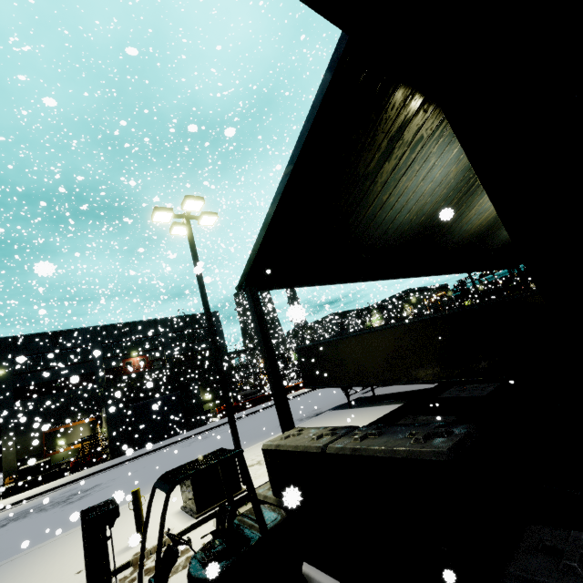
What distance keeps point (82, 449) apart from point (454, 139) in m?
37.0

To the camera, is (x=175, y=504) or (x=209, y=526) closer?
(x=209, y=526)

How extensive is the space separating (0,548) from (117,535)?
7595 millimetres

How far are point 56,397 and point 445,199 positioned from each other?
40.8 metres

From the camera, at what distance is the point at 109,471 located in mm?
21906

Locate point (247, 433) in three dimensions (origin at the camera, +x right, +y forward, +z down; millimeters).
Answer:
(-3062, 20203, 9817)

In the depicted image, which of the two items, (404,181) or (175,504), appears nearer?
(404,181)

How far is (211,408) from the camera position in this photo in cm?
4066

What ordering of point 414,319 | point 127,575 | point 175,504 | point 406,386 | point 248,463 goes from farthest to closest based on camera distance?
point 406,386 → point 414,319 → point 248,463 → point 175,504 → point 127,575

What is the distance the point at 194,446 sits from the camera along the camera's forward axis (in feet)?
69.8

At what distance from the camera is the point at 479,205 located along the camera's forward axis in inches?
436

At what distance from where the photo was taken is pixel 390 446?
353 cm

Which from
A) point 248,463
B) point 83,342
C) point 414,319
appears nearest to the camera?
point 248,463

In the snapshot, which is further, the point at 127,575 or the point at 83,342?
the point at 83,342

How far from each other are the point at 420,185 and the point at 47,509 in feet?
76.0

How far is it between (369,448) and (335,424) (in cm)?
1058

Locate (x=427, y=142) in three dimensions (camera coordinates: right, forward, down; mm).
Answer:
(3309, 7082, -3618)

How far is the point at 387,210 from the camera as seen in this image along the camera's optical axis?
8.38 m

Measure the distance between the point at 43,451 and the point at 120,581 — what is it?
33.9 metres

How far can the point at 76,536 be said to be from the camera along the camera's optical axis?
9.15 metres

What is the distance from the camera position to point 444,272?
14938mm

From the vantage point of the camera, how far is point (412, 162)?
735cm

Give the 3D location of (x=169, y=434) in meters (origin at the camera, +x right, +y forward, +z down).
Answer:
(-12.49, 29.94, 14.73)
